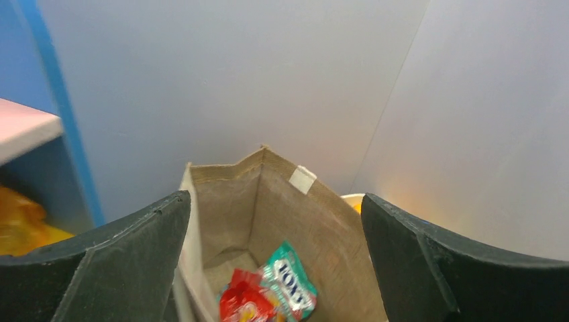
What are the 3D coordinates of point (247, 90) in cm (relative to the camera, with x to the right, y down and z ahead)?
(-4.7, -11.0, 43.3)

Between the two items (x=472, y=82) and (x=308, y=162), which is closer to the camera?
(x=472, y=82)

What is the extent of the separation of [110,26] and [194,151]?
197 millimetres

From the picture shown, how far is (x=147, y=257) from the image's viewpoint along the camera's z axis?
0.336 feet

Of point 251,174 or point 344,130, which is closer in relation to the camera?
point 251,174

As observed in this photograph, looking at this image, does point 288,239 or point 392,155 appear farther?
point 392,155

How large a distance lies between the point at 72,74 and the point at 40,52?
17.3 cm

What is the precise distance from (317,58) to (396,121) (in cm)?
24.6

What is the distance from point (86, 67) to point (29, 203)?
0.528 ft

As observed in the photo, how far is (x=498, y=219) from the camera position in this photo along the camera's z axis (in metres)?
0.475

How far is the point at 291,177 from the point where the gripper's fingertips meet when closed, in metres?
0.299

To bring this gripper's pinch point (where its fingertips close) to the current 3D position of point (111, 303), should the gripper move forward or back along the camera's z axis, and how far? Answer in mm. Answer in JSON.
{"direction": "back", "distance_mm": 69}

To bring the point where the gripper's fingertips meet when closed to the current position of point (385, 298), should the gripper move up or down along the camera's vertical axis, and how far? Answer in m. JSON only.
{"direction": "down", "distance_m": 0.037}

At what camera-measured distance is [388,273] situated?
113 mm

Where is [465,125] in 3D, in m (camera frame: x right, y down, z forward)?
(0.318, -0.066, 0.492)

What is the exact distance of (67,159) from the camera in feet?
0.675

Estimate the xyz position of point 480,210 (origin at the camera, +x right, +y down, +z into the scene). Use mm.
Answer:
(348, 82, 497)

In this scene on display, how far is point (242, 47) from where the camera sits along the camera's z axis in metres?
0.391

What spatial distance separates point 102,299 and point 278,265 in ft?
1.482

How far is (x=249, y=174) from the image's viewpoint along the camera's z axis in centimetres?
45.4

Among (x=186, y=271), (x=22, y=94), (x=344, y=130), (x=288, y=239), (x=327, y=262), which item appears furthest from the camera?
(x=344, y=130)

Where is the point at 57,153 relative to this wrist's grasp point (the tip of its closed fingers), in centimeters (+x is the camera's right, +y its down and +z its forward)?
(-15.6, -2.5, 5.5)

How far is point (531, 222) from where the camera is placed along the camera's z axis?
43.7cm

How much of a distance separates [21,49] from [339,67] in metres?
0.429

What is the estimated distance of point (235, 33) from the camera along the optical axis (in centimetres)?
37.5

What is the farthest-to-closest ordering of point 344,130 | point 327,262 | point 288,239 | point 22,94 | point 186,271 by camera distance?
point 344,130 → point 288,239 → point 327,262 → point 186,271 → point 22,94

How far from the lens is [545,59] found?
39.1 centimetres
